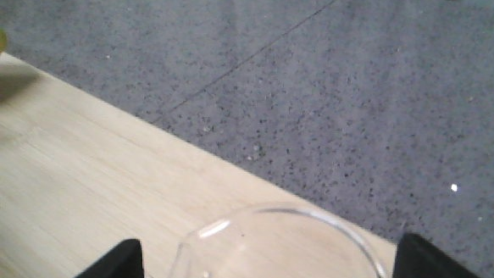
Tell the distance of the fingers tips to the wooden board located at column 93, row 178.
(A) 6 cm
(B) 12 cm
(B) 12 cm
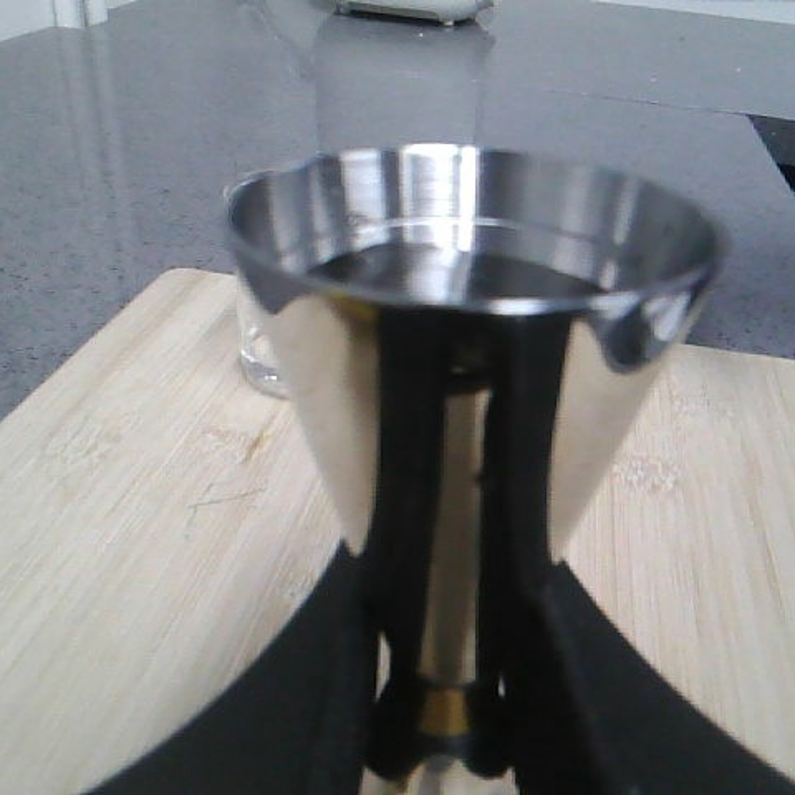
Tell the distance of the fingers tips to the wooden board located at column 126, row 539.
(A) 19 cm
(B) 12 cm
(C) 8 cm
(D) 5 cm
(B) 12 cm
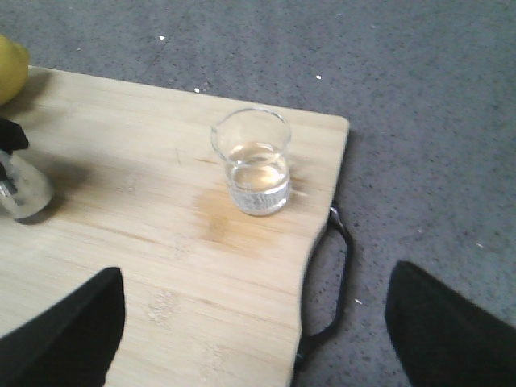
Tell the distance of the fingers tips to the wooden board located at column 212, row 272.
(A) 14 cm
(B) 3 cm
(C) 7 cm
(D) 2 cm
(A) 14 cm
